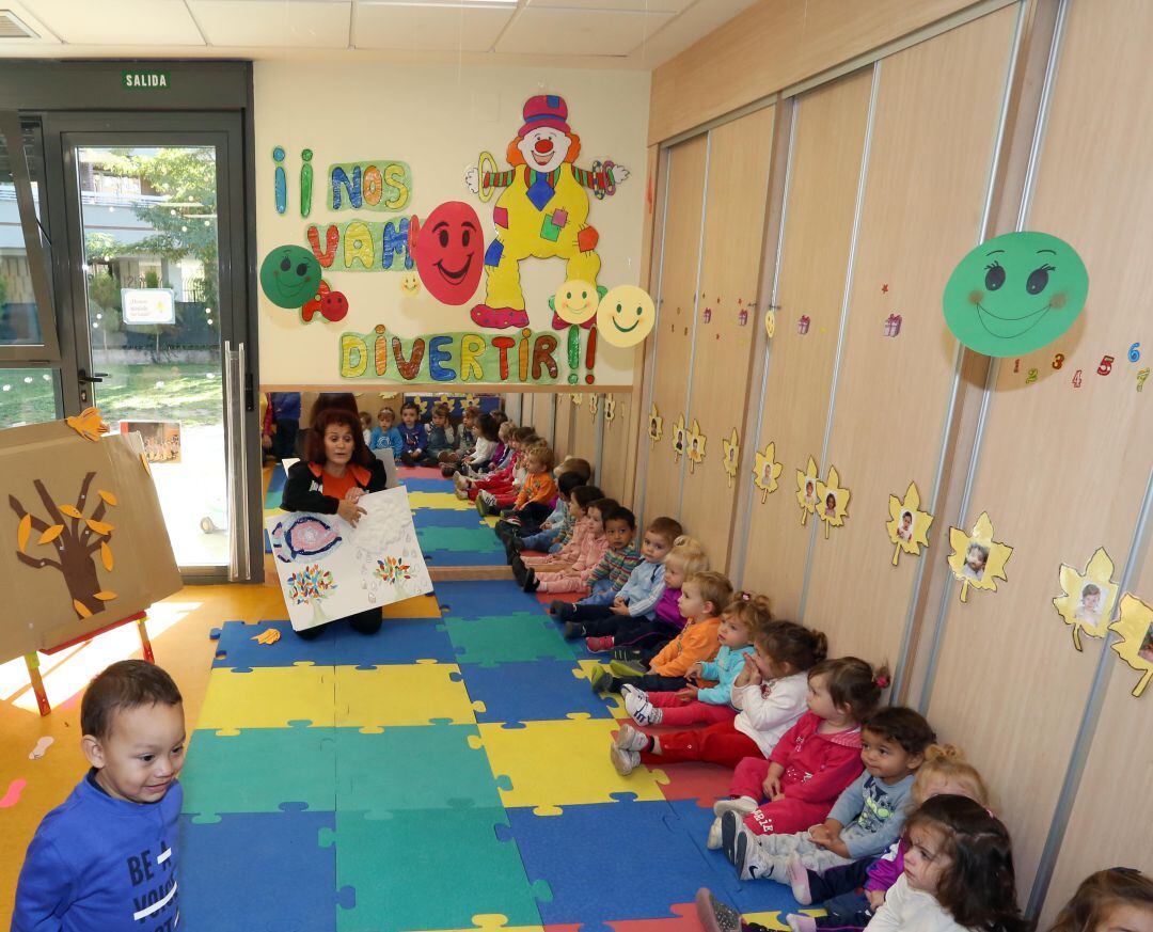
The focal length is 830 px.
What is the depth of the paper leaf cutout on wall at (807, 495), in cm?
362.9
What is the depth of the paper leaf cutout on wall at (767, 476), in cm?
400.0
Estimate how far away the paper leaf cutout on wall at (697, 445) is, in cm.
475.8
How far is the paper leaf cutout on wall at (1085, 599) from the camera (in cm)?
226.4
